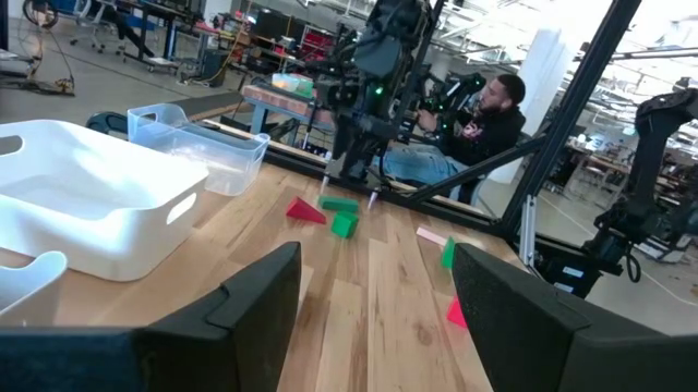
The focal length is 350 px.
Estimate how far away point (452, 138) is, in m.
2.06
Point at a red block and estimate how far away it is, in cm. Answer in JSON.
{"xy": [301, 211], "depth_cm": 56.5}
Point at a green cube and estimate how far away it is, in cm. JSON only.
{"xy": [345, 222], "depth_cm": 55.2}
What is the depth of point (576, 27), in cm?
357.2
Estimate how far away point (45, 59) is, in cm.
368.7
